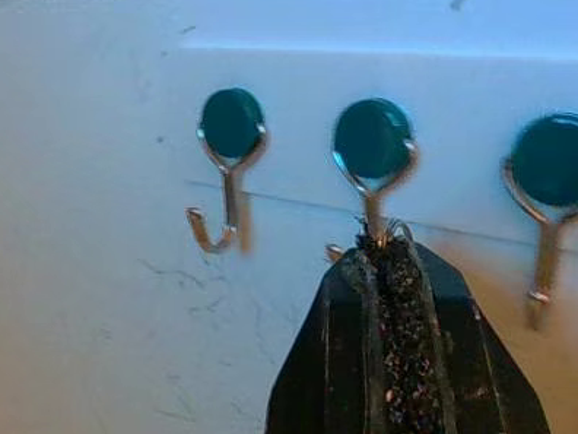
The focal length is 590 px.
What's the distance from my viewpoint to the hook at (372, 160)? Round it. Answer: 14 centimeters.
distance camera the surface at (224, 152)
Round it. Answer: 16 centimeters.
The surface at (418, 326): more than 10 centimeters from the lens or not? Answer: No.
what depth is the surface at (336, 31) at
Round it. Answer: 14 centimeters.
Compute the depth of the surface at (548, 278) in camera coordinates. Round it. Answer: 12 centimeters.
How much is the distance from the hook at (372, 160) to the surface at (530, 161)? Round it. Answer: 4 centimeters.
